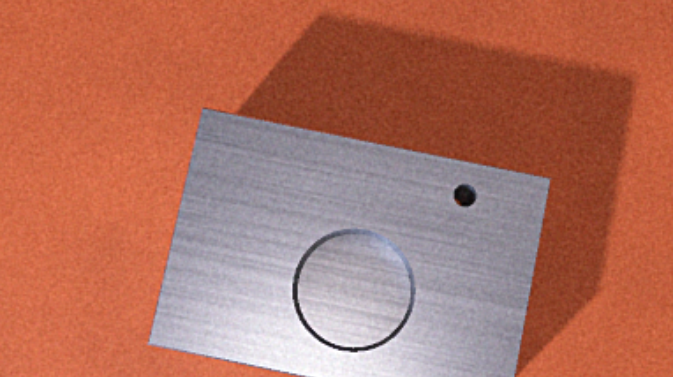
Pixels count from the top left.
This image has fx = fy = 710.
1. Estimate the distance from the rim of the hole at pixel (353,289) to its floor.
14 mm
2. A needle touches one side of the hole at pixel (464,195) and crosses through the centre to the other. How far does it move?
5 mm
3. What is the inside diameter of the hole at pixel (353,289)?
26 mm
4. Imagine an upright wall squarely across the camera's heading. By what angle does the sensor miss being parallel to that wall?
81 deg
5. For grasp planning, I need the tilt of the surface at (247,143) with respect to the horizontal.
0 deg
